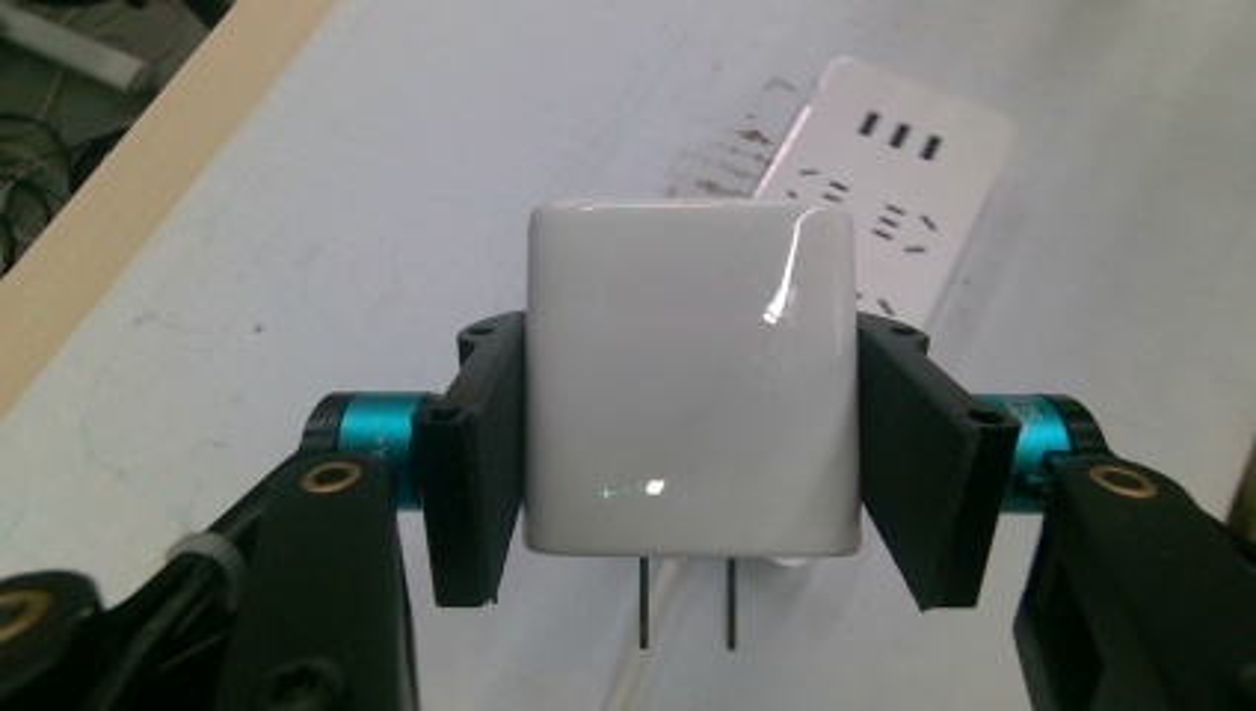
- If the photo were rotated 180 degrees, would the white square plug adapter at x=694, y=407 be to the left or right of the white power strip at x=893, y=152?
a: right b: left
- a
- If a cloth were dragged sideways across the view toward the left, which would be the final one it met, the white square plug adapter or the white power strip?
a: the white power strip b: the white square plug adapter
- b
